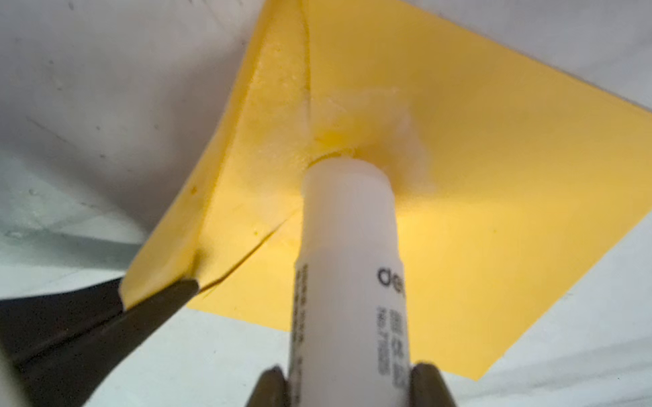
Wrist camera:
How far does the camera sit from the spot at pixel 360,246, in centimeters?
~9.9 cm.

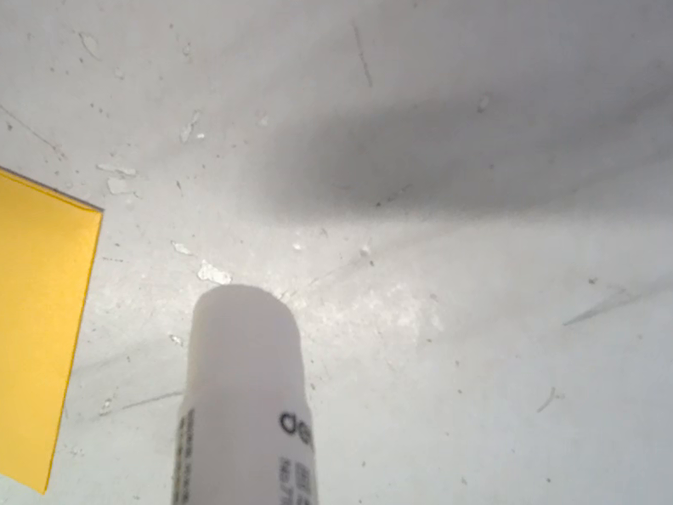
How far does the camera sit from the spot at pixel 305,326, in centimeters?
~16.6 cm.

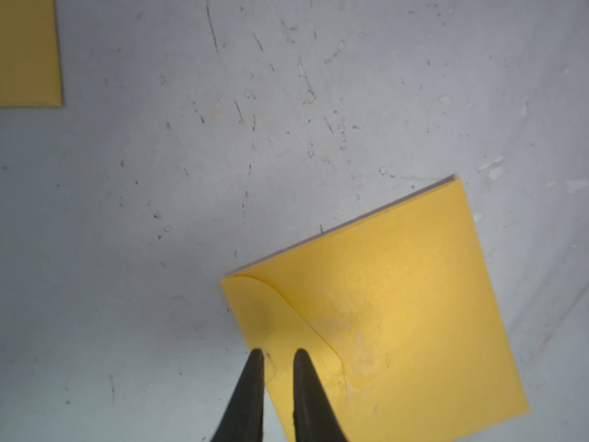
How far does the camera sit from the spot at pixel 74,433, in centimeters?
~12.0 cm.

